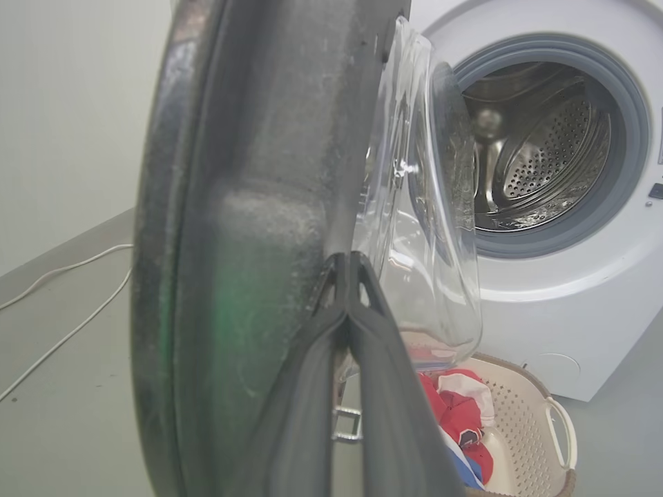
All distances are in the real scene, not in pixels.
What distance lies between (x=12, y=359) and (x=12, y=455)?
0.780 ft

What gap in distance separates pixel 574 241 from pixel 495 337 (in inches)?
9.22

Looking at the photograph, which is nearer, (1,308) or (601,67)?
(601,67)

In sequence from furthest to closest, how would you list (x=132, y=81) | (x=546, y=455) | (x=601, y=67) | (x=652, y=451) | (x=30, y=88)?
(x=132, y=81) > (x=30, y=88) > (x=652, y=451) > (x=546, y=455) > (x=601, y=67)

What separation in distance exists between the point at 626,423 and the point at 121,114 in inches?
57.71

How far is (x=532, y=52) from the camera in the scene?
1.370ft

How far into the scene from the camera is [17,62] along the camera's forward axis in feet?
2.380

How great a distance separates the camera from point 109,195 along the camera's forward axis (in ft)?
3.389

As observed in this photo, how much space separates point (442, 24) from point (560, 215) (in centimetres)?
36.4

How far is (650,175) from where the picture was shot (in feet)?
1.435

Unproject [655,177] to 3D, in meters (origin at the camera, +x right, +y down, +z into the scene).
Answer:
(0.474, -0.104, 0.437)

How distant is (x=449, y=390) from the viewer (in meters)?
0.594

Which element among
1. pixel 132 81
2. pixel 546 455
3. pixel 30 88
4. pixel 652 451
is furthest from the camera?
pixel 132 81

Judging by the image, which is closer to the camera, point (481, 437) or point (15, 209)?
point (481, 437)

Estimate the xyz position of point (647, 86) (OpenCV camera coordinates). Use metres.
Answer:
(0.418, -0.215, 0.389)

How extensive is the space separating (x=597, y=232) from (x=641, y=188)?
0.295 ft

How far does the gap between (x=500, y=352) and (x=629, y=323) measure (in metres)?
0.230

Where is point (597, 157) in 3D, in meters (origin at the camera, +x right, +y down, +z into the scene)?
(0.421, -0.145, 0.487)

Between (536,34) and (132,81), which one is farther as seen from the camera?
(132,81)

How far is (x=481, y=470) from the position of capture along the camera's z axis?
1.731ft

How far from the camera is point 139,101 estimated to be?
3.351ft

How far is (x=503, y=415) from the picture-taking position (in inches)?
23.32

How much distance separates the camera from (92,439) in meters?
0.598
